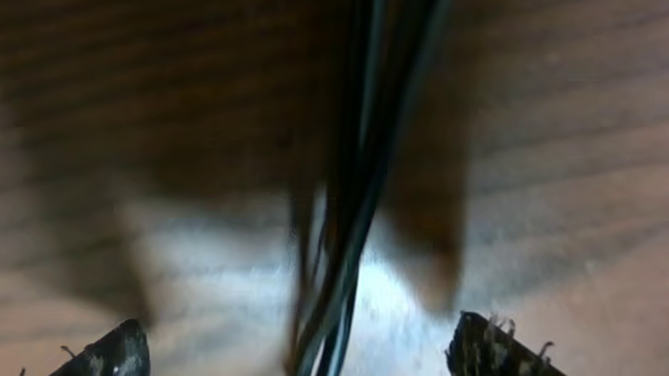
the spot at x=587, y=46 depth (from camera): 0.08 m
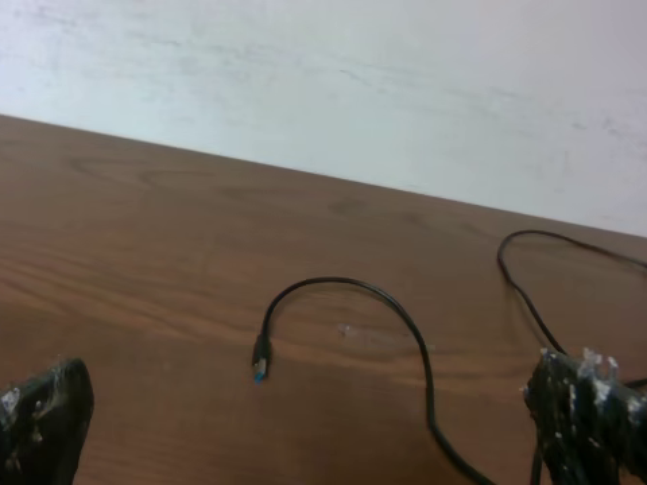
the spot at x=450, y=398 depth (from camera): 0.32 m
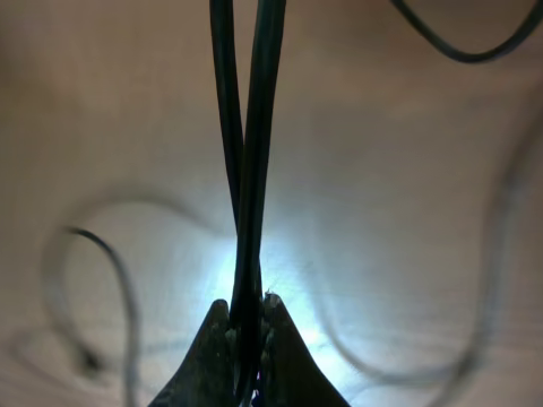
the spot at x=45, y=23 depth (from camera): 0.26 m
